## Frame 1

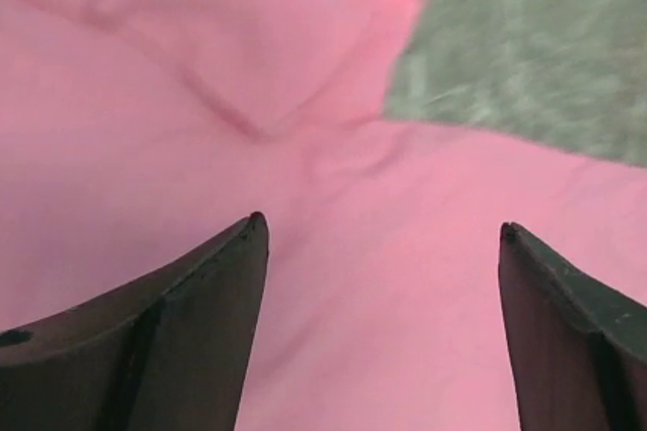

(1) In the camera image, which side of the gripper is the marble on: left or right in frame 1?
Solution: right
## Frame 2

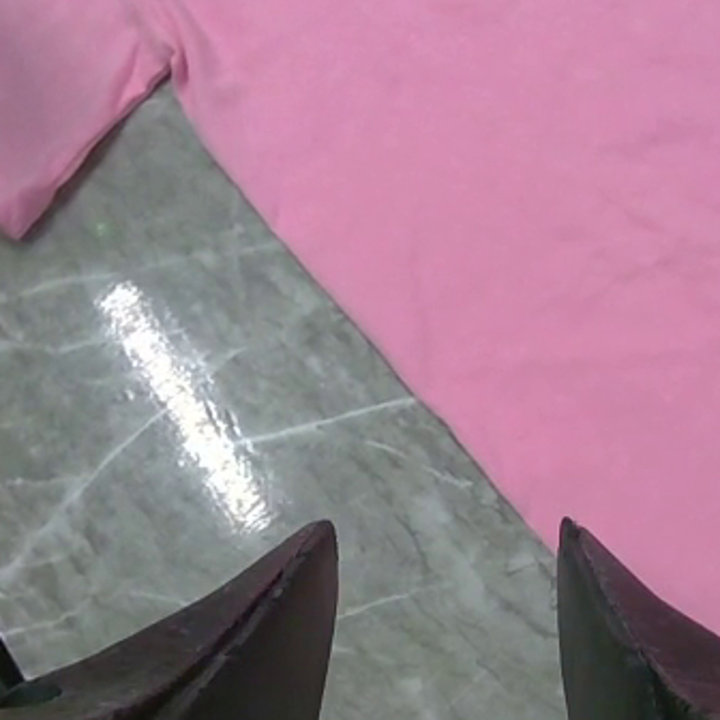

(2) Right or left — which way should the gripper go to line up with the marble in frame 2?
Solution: left
